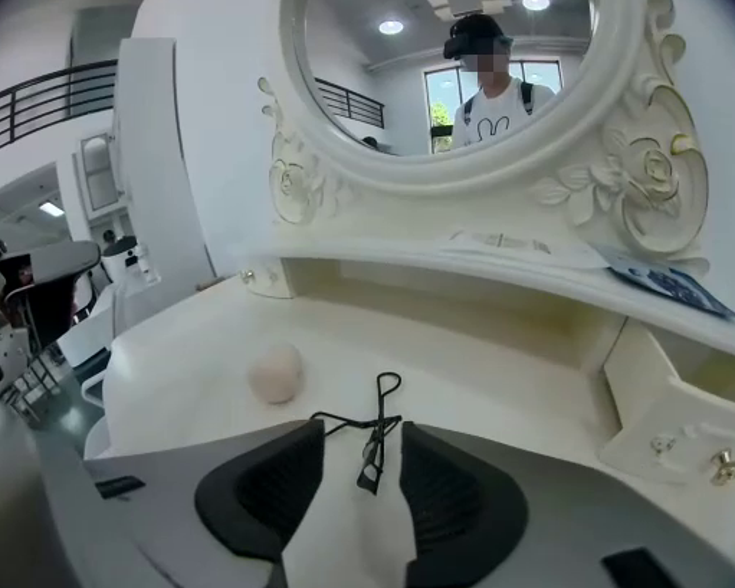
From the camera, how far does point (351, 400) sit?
0.16 m

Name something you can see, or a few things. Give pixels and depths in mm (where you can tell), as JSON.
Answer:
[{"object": "pink makeup sponge", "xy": [275, 371], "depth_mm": 153}, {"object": "small drawer", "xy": [672, 427]}, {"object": "curler", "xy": [370, 450], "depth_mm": 116}]

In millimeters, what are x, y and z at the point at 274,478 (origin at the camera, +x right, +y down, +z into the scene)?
(-32, 63, 56)

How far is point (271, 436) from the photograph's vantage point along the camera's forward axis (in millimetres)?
72

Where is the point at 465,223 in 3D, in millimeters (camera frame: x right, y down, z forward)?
(117, -86, 245)

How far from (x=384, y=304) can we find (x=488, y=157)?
0.21 metres

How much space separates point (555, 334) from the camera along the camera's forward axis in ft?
0.64

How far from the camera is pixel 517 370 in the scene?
16.2 centimetres

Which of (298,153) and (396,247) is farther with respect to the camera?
(298,153)

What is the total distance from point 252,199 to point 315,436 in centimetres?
58.0

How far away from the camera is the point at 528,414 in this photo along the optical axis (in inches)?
4.83

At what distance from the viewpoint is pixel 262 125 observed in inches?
14.04

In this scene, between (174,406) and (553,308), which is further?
(553,308)

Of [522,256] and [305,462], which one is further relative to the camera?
[522,256]

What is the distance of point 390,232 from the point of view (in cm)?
31.1

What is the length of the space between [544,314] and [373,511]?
0.28 meters

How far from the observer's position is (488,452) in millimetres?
59

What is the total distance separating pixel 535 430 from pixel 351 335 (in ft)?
0.62
